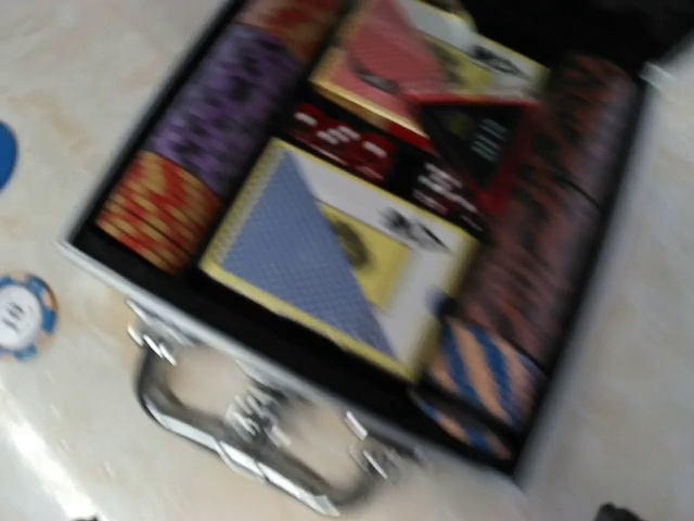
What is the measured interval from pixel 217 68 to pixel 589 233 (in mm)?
167

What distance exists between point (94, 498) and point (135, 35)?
0.744 feet

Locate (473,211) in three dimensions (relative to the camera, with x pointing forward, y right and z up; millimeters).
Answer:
(230, 56, 21)

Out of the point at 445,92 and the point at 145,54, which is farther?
the point at 145,54

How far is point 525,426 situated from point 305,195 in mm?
124

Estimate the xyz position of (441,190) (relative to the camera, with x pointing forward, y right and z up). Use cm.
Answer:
(23.5, 4.3, 3.0)

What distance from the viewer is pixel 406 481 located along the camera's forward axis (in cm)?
22.1

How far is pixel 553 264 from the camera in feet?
0.667

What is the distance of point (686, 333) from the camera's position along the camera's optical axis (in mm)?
245

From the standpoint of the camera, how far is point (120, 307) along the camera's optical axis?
9.15 inches

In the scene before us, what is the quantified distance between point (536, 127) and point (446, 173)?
0.045 m

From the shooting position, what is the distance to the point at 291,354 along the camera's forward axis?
20.0 cm

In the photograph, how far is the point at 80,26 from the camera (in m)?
0.270

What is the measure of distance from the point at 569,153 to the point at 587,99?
3.0 centimetres

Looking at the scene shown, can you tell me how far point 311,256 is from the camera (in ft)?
0.713

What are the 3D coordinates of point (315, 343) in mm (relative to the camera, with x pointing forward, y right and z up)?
(208, -10, -31)

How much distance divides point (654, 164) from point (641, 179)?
0.046ft

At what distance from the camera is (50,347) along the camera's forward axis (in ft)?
0.740

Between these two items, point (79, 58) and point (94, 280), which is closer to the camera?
point (94, 280)

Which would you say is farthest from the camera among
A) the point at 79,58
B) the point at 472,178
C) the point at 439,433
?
the point at 79,58

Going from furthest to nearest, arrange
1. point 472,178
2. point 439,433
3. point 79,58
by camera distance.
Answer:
point 79,58 > point 472,178 > point 439,433

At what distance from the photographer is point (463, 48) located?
240mm

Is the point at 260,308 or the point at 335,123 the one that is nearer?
the point at 260,308
